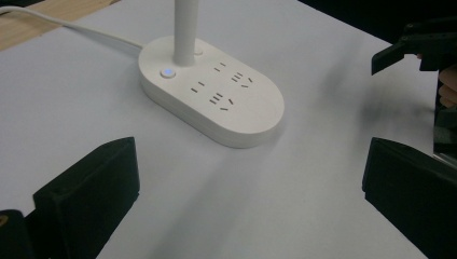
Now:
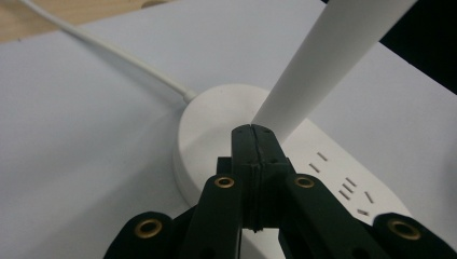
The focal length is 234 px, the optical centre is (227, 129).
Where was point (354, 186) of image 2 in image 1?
[240, 75]
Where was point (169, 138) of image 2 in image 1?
[138, 73]
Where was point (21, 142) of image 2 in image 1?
[59, 83]
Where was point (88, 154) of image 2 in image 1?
[94, 84]
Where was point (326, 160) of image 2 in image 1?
[224, 65]
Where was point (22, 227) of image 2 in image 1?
[71, 114]
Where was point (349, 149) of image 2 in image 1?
[256, 67]
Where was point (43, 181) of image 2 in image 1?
[75, 97]
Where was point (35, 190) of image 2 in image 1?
[72, 101]
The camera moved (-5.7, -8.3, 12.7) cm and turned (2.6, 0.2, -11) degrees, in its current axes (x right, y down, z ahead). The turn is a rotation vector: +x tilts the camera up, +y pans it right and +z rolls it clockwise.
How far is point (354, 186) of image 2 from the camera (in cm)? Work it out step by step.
In image 1: (240, 75)
Lens distortion: small
With the camera's turn undone = (240, 75) rotated by (-2.6, -0.2, 11) degrees = (248, 89)
Shift in x = 248 - 354 = -106 px
Pixels from centre = 248 - 227 = 21 px
Depth = (focal length · move right - pixels from centre · move ahead) / shift = (234 · (-5.7) - 21 · 12.7) / (-106) = (-1333.8 - 266.7) / (-106) = -1600.5 / (-106) = 15.1 cm
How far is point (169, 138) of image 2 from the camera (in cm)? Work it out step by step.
In image 1: (138, 73)
Lens distortion: small
With the camera's turn undone = (138, 73) rotated by (-2.6, -0.2, 11) degrees = (149, 68)
Shift in y = 68 - 138 = -70 px
Pixels from centre = 68 - 129 = -61 px
Depth = (focal length · move down - pixels from centre · move ahead) / shift = (234 · (-8.3) - (-61) · 12.7) / (-70) = (-1942.2 - (-774.7)) / (-70) = -1167.5 / (-70) = 16.7 cm
